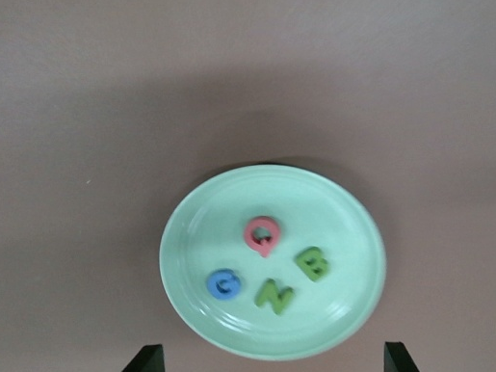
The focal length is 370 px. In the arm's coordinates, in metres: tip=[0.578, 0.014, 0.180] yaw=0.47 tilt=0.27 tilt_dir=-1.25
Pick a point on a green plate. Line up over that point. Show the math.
Green plate: pixel (317, 214)
Where the gripper would land: (292, 204)
Error right in the image ≈ 0.022 m
Error up in the image ≈ -0.009 m
Image right, in the arm's axes = (cos(yaw), sin(yaw)) = (cos(0.47), sin(0.47)) = (0.892, 0.453)
Image up, in the arm's axes = (-sin(yaw), cos(yaw)) = (-0.453, 0.892)
Move = error right · image right + error up · image up = 0.022 · (0.892, 0.453) + (-0.009) · (-0.453, 0.892) = (0.024, 0.002) m
Target = tip + move = (0.578, 0.014) + (0.024, 0.002) = (0.602, 0.016) m
Distance to move = √(0.024² + 0.002²) = 0.024 m
Lined up already (within 0.02 m)? 0.024 ≥ 0.02, so no
